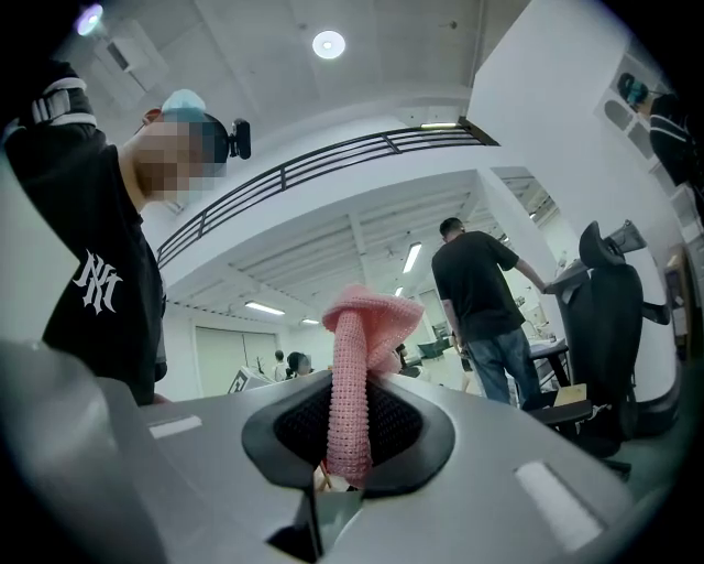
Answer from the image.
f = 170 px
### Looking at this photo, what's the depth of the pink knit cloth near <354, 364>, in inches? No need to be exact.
4 inches, roughly.

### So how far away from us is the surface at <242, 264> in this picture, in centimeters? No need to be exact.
The depth is 229 centimeters.

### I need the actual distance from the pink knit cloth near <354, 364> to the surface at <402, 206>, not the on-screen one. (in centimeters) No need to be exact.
Around 255 centimeters.

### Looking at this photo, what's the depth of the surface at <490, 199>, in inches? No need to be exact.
Approximately 59 inches.

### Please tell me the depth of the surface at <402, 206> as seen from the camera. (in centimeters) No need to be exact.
221 centimeters.

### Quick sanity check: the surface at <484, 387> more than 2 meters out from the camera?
No.

